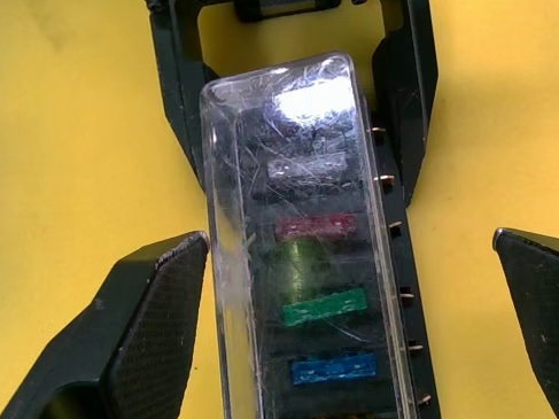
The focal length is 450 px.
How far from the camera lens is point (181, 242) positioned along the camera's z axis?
91mm

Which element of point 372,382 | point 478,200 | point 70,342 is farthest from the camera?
point 478,200

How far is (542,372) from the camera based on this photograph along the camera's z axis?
82 millimetres

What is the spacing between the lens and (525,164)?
0.133 meters

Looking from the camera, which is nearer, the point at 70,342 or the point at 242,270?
the point at 70,342

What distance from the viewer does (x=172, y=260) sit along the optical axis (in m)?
0.082

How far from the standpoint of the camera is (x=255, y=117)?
0.115 meters

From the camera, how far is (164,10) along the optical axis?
0.132 meters

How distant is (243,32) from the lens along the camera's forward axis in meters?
0.160

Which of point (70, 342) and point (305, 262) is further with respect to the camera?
point (305, 262)

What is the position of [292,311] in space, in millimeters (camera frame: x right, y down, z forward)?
(3, 24, 105)

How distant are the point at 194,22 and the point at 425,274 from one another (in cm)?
10.6

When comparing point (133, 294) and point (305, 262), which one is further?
point (305, 262)

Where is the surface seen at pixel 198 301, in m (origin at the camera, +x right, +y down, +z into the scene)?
(-0.018, 0.021, 0.102)

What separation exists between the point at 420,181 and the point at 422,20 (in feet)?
0.158

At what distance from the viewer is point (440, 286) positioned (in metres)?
0.128

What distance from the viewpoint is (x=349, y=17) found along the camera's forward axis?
15.3 centimetres

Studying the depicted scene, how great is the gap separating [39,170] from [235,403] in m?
0.108

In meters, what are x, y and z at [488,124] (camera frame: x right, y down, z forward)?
(0.067, -0.027, 0.137)

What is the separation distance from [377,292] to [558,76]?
0.326ft

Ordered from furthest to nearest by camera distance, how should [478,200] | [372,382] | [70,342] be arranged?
1. [478,200]
2. [372,382]
3. [70,342]

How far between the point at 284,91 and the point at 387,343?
67 millimetres

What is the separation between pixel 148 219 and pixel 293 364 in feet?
0.235
